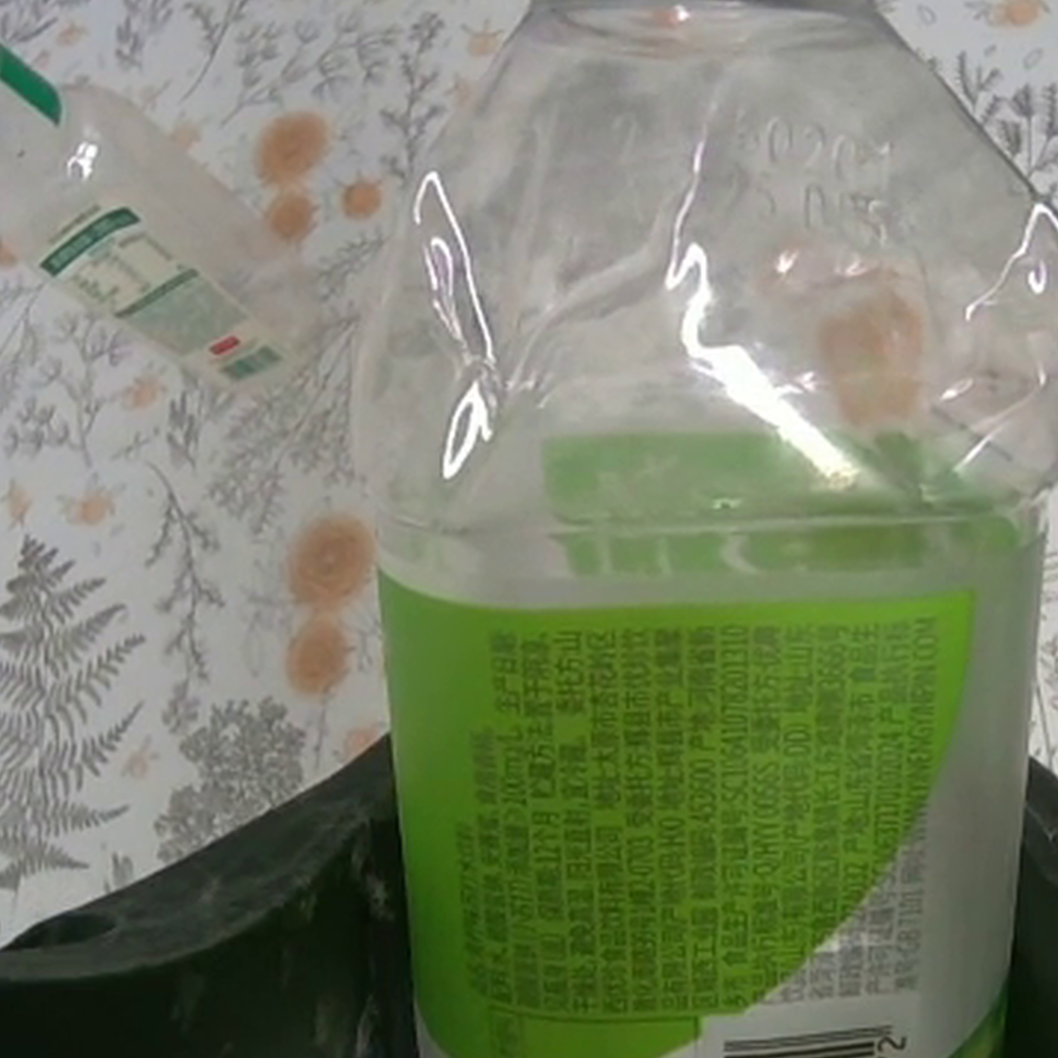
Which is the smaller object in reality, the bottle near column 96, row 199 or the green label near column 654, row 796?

The green label.

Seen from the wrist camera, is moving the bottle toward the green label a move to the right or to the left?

Right.

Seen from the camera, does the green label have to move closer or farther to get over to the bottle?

Farther.

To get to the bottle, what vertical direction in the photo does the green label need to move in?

Up.

